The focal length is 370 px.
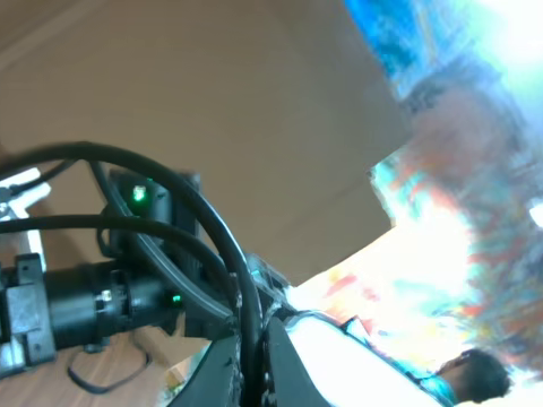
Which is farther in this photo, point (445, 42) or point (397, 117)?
point (445, 42)

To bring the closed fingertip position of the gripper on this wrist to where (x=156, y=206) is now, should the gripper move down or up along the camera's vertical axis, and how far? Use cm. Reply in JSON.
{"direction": "up", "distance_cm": 3.2}

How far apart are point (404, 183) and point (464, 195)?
0.440 meters

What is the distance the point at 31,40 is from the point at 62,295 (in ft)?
2.351

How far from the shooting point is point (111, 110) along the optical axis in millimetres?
755

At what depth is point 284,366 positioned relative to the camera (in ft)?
0.216

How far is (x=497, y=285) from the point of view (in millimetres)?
2748

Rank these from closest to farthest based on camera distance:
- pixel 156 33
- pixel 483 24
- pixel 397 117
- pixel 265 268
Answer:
pixel 265 268 → pixel 156 33 → pixel 397 117 → pixel 483 24

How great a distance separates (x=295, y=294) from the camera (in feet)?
1.026

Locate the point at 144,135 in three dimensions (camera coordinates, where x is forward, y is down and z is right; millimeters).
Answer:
(772, -146, -272)

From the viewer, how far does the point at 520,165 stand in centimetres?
256.2

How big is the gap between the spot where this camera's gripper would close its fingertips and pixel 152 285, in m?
0.186

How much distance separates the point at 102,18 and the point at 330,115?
0.510m

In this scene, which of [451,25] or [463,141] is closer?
[451,25]

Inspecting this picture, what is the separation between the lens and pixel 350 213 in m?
0.852

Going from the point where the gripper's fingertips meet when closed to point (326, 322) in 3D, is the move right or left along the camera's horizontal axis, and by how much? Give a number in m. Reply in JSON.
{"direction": "right", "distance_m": 0.052}

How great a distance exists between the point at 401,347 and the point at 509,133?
66.55 inches

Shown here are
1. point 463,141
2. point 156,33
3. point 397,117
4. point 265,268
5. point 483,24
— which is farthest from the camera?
point 463,141

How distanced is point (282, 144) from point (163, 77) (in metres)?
0.286

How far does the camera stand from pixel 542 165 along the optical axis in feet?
8.274

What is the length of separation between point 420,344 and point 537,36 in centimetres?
214.8

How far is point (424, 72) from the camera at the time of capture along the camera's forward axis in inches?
94.22

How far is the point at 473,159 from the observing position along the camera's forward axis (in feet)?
8.361

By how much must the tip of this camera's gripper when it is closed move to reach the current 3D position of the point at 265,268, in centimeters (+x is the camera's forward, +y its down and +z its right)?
(21.1, 2.0, 0.0)

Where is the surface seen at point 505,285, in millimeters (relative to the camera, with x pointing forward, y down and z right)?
(2750, 604, 1715)

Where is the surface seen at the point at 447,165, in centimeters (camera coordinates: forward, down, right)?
(254.9, -25.8, 119.7)

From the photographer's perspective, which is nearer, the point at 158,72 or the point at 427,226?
the point at 158,72
